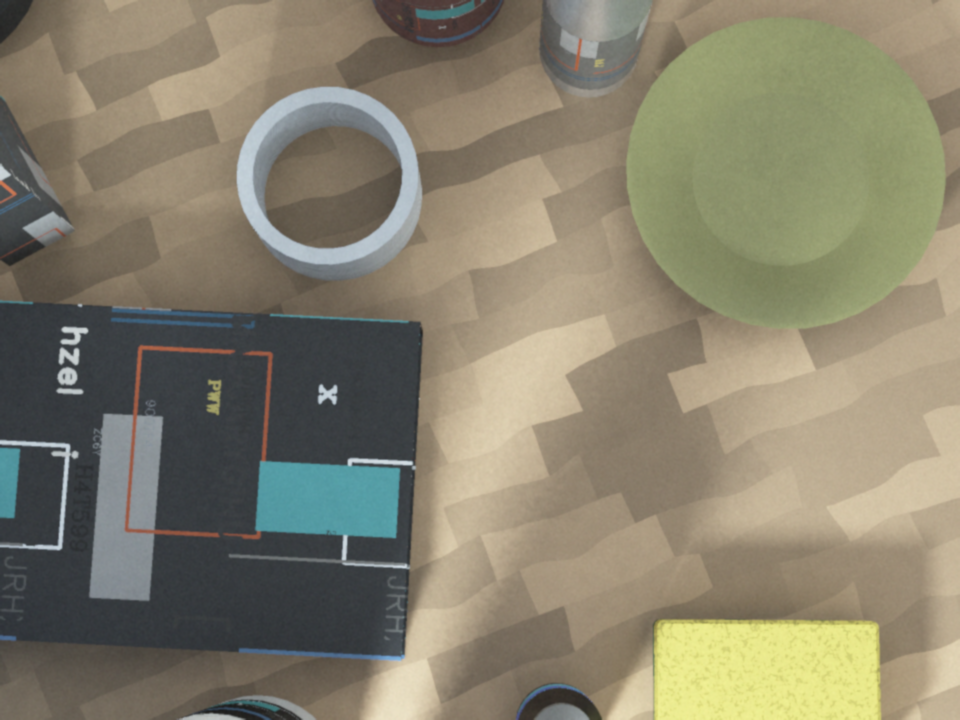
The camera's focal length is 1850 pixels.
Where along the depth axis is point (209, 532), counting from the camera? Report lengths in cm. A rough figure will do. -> 93 centimetres
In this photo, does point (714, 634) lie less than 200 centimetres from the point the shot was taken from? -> yes
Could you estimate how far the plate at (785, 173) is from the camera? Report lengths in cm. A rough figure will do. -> 98 centimetres
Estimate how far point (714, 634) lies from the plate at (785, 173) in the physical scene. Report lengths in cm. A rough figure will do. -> 25 centimetres
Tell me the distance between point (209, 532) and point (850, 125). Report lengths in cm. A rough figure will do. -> 40 centimetres
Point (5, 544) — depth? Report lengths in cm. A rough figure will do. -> 93 centimetres
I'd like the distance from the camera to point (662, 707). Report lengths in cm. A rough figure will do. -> 91 centimetres
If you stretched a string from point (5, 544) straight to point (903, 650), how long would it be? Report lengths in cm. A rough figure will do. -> 46 centimetres
